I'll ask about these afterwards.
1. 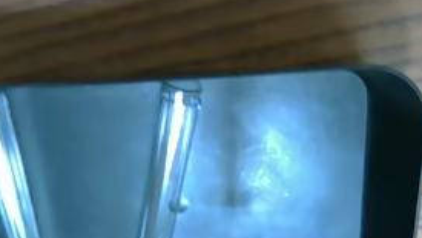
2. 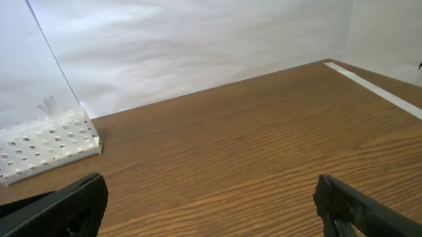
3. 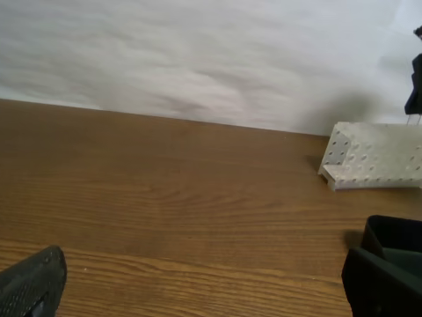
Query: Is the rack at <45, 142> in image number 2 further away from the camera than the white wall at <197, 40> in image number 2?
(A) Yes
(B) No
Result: B
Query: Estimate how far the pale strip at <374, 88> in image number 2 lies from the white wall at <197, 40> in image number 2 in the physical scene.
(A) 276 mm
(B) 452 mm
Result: B
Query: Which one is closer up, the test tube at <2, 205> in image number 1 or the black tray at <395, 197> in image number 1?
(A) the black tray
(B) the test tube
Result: A
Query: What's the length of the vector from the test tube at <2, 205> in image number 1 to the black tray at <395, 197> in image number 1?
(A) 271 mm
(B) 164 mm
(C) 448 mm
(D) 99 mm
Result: B
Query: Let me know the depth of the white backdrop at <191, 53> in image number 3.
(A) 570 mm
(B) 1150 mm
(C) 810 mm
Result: A
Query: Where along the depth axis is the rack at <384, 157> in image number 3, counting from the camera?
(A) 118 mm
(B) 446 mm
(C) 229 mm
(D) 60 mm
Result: B
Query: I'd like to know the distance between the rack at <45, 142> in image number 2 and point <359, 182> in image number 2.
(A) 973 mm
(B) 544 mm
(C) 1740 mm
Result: B
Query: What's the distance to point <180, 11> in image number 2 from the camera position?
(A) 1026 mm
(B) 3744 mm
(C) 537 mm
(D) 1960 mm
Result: C
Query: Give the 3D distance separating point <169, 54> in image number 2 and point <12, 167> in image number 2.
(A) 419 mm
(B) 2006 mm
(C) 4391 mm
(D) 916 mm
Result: A
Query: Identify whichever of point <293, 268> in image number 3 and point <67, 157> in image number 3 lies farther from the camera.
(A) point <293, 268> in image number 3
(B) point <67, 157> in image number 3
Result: B
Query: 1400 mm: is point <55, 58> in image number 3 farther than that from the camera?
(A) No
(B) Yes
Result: A
